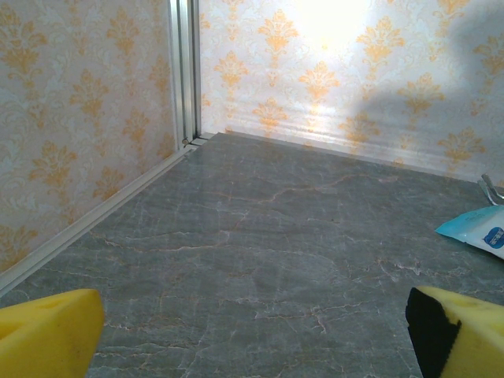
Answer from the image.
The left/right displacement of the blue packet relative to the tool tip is 226 mm right.
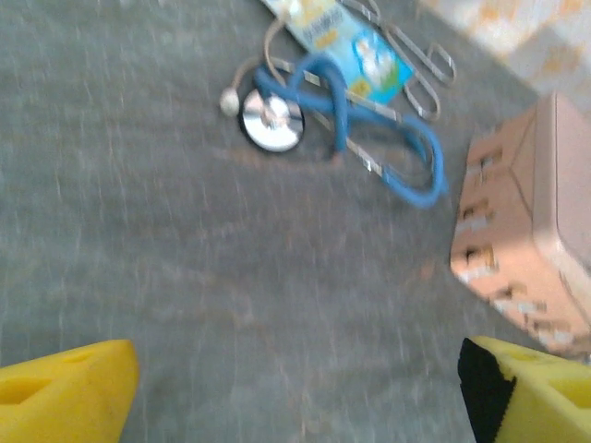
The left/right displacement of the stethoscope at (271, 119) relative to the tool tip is 16 mm left.
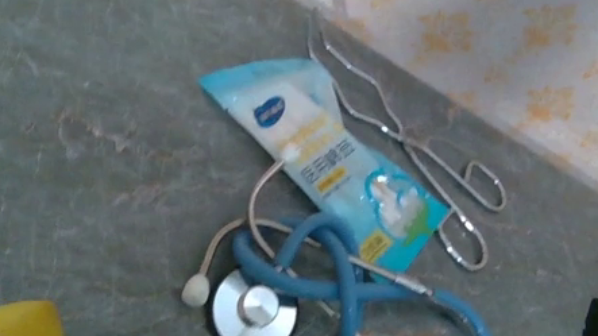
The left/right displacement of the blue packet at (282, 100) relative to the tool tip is 25 mm left.
